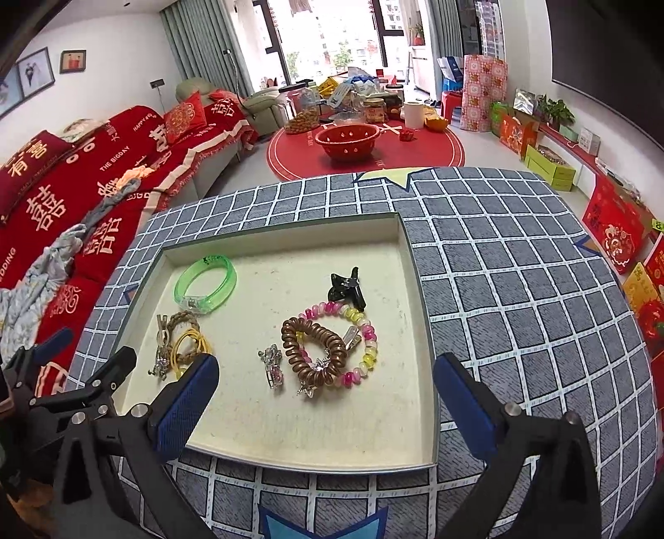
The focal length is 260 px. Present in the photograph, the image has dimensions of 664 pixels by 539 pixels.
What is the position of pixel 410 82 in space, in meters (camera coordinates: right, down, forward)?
(1.454, -3.430, 3.178)

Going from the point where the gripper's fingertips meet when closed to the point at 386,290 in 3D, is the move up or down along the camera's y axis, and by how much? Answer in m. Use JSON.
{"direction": "up", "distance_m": 0.030}

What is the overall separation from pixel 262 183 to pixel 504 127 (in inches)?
80.32

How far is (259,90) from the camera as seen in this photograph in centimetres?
267.0

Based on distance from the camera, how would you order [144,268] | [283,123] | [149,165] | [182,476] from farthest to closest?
1. [283,123]
2. [149,165]
3. [144,268]
4. [182,476]

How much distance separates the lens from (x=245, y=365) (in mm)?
194

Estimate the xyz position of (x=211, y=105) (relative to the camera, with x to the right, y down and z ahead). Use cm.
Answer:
(-92.2, -144.1, 155.0)

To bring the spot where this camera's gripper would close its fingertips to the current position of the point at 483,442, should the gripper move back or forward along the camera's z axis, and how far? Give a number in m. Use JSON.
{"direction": "back", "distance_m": 0.073}

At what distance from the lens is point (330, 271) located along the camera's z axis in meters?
0.24

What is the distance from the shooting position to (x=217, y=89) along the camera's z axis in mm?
1992

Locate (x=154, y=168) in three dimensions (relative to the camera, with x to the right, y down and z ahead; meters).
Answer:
(-1.008, -0.680, 1.150)

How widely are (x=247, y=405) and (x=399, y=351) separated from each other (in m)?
0.12

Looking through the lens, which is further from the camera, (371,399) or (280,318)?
(280,318)

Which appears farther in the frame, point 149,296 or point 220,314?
point 149,296

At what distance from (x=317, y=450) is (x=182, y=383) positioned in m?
0.11

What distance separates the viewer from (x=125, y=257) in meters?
0.36

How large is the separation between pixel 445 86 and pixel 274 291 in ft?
10.46

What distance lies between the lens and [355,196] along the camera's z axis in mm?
320

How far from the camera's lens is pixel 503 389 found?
0.463 ft

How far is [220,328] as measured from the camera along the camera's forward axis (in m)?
0.22

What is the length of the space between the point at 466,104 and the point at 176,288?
2.52 meters

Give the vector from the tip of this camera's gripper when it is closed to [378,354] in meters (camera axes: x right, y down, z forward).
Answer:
(0.039, 0.017, 0.053)

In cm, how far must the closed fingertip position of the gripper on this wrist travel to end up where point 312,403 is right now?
6.2

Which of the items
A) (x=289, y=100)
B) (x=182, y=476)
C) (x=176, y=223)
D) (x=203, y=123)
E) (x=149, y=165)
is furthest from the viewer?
(x=203, y=123)

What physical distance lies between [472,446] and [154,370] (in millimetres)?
252

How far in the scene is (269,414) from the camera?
0.543 feet
